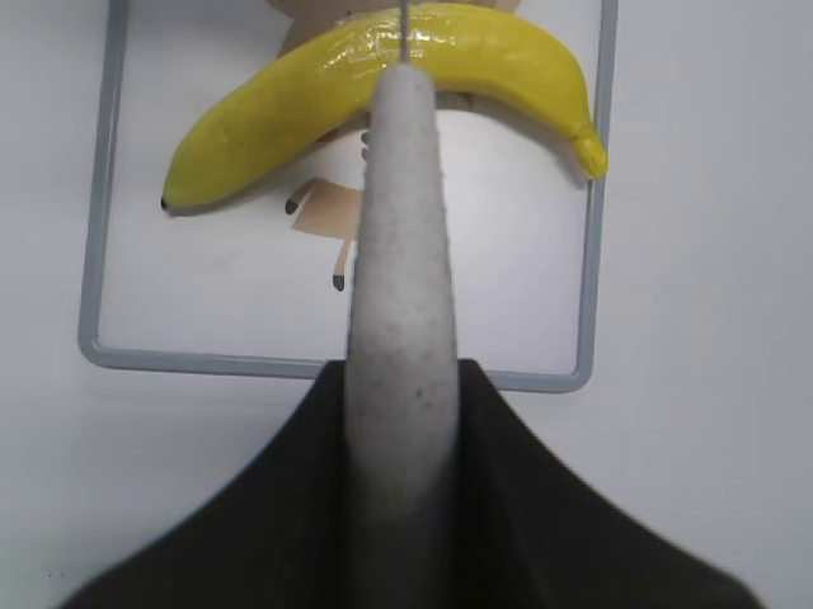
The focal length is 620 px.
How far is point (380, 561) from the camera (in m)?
0.087
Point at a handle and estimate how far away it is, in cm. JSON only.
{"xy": [400, 254], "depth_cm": 9.6}
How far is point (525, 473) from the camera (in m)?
0.080
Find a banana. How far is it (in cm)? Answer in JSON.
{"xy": [268, 114], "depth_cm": 24.2}
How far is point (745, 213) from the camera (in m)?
0.300
